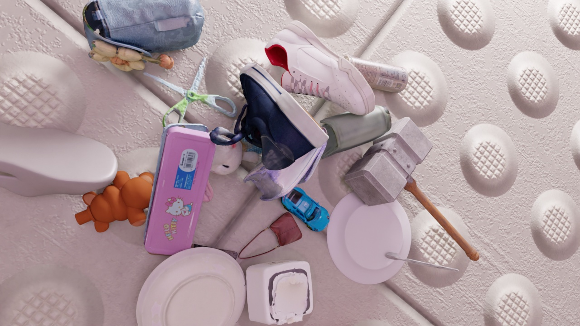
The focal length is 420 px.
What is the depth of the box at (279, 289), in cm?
70.1
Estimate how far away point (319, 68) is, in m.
0.698
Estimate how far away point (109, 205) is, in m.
0.634
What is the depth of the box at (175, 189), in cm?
64.0
